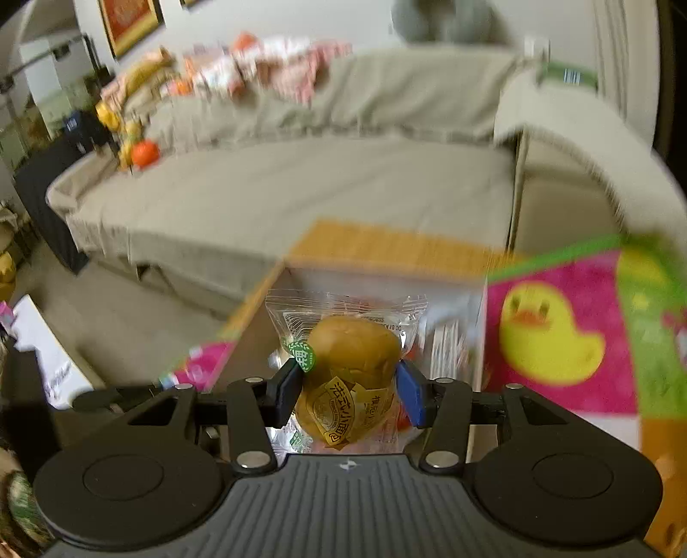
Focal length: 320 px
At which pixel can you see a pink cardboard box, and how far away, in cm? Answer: Not in view.
Point to a golden wrapped bun, then give the depth in cm. Answer: (352, 365), 12.5 centimeters
Determine whether the surface at (275, 492) is positioned farther from the camera than the surface at (310, 148). True or false? Answer: False.
